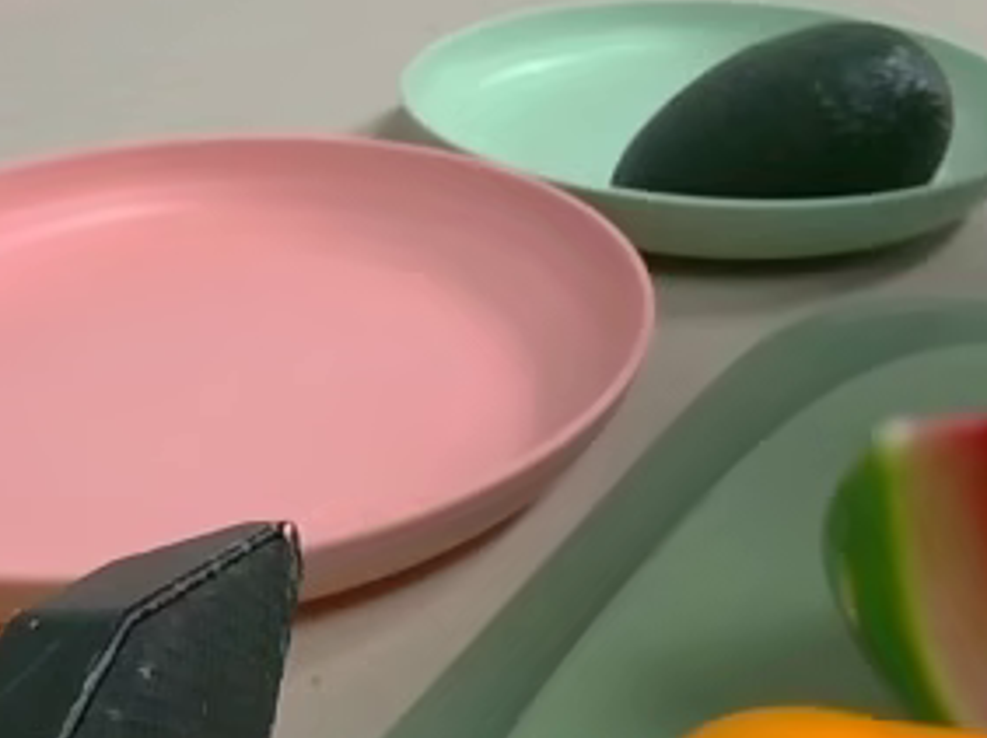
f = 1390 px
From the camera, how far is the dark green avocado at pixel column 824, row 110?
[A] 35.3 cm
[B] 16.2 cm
A
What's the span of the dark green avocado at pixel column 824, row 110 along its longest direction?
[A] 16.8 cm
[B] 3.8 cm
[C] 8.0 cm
C
